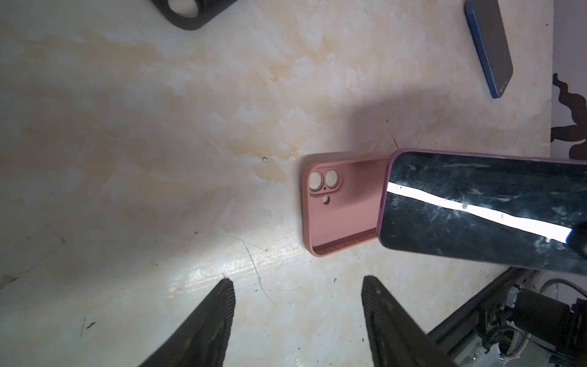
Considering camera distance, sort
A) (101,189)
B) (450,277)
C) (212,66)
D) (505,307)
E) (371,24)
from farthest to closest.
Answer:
(505,307) → (450,277) → (371,24) → (212,66) → (101,189)

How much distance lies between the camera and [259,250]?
0.156 metres

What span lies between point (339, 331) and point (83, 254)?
8.01 inches

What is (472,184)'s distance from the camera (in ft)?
0.428

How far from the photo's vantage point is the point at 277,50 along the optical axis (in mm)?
156

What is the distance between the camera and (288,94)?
16.2cm

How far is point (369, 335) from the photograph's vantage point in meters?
0.087

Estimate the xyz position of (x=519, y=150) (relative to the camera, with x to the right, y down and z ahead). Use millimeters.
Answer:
(413, -42, 380)

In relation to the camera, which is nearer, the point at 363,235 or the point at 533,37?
the point at 363,235

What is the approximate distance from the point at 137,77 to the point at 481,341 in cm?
52.3

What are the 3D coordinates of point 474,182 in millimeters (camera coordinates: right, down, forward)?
(113, 5, 130)

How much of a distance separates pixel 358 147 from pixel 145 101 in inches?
6.63

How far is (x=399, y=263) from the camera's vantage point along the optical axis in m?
0.232

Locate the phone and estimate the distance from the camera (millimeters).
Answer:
[476,209], 134 millimeters

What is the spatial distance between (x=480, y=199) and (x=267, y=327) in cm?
17.4

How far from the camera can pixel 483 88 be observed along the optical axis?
1.005 feet

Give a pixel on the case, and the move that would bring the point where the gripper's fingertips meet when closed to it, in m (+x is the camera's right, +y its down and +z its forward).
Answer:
[343,206], offset (0.044, -0.023, 0.096)

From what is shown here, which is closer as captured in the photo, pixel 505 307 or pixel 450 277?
pixel 450 277

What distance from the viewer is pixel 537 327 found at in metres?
0.315
